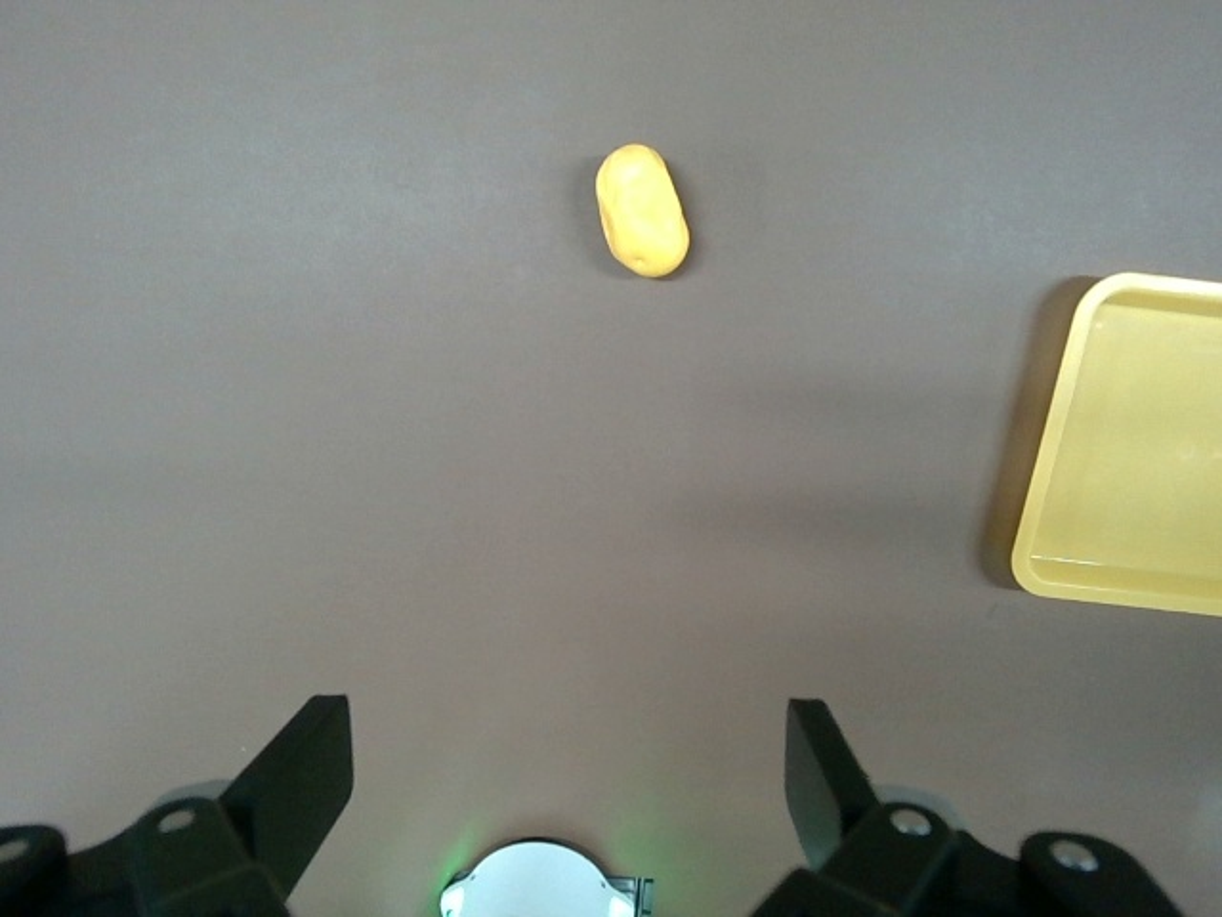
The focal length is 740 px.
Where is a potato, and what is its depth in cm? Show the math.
Position in the image: (642, 211)
Edge pixels: (619, 147), (662, 278)
Size in pixels = √((662 - 619)² + (278 - 147)²) = 138 px
True size ≈ 9.4 cm
Depth = focal length × true size / size in pixels = 740 × 9.4 / 138 = 50.4 cm
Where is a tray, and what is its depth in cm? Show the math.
Position in the image: (1129, 447)
Edge pixels: (1113, 604), (1150, 276)
Size in pixels = √((1150 - 1113)² + (604 - 276)²) = 330 px
True size ≈ 26.6 cm
Depth = focal length × true size / size in pixels = 740 × 26.6 / 330 = 59.6 cm
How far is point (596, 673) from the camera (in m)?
0.658
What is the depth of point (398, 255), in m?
0.580
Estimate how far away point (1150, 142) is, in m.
0.547
